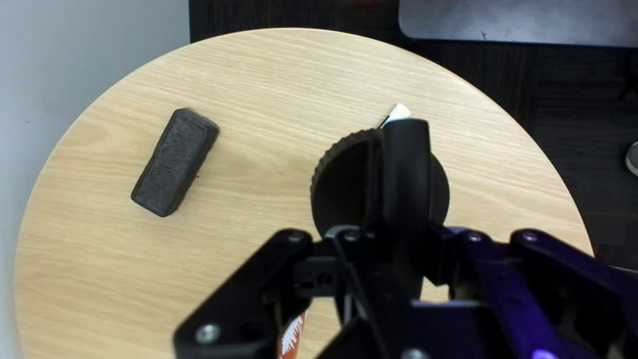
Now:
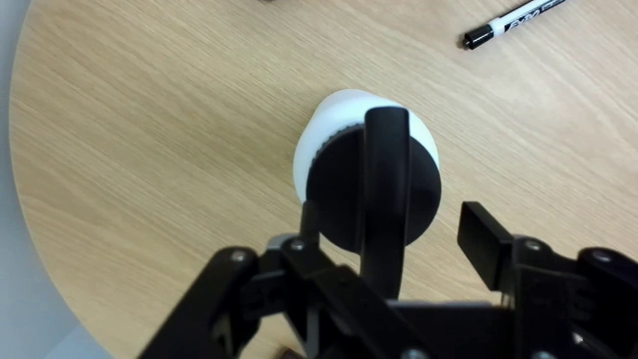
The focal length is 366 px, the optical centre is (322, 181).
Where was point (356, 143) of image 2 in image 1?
moved
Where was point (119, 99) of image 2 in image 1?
[96, 321]
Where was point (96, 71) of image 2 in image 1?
[73, 307]
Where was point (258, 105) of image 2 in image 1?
[198, 290]
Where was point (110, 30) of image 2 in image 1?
[72, 275]
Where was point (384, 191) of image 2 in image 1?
moved
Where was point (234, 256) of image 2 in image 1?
on the gripper
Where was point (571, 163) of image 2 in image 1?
hidden
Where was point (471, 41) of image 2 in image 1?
hidden
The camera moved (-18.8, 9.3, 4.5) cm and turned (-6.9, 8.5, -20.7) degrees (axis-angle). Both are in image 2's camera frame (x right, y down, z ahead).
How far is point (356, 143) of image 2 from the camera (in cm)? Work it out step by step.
Same point in image 1: it moved, so can't triangulate
Depth by eye ≈ 19.6 cm
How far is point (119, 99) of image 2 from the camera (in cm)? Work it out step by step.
Same point in image 1: (96, 321)
Lens distortion: small
Corrected for the turn = (96, 321) rotated by (6.9, -8.5, 20.7) degrees = (-11, 181)
Disparity in x = -11 − 119 = -130 px
Pixels from centre = -11 − 322 = -333 px
Depth = (focal length × move right − pixels from centre × move ahead) / disparity = (366 × (-18.8) − (-333) × 4.5) / (-130) = (-6880.8 − (-1498.5)) / (-130) = -5382.3 / (-130) = 41.4 cm
